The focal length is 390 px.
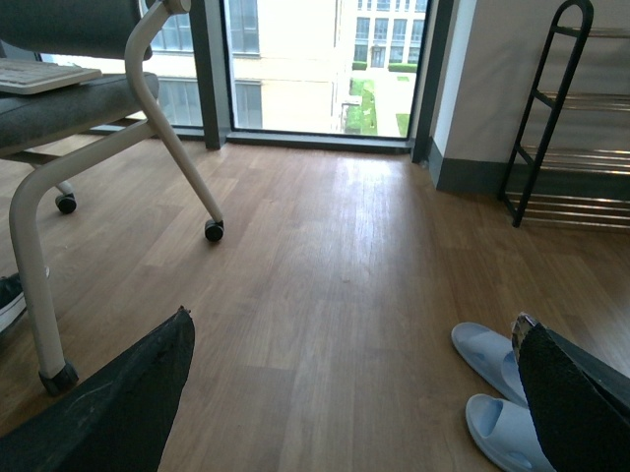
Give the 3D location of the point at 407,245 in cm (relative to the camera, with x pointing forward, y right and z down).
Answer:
(103.5, 24.4, 0.9)

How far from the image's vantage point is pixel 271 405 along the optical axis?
2.115 feet

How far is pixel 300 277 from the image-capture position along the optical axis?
92.4 cm

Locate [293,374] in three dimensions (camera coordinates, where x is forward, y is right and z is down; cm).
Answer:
(69.6, -3.6, 23.5)

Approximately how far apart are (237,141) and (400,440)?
144.9cm

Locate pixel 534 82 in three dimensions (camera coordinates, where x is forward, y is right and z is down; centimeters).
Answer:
(107.7, 60.8, -44.3)

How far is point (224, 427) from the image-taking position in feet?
2.007

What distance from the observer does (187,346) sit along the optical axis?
9.4cm

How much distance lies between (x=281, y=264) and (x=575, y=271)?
0.710 metres

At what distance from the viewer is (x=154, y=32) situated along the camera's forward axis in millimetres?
669

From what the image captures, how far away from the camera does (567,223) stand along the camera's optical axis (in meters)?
1.114

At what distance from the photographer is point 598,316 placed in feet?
2.670

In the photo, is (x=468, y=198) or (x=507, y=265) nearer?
(x=507, y=265)

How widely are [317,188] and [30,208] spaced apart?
2.909 feet

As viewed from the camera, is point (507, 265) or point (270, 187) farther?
point (270, 187)

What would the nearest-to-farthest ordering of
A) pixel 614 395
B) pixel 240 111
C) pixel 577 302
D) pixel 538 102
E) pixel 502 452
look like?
pixel 614 395 → pixel 502 452 → pixel 577 302 → pixel 538 102 → pixel 240 111

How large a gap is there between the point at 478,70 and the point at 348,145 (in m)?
0.640

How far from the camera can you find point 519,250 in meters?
1.009

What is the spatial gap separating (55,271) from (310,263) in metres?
0.619

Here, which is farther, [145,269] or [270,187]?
[270,187]

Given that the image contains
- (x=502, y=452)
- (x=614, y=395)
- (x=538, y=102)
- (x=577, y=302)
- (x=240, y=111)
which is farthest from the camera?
(x=240, y=111)

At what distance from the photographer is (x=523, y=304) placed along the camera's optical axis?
844mm

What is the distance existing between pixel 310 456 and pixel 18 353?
1.831 feet
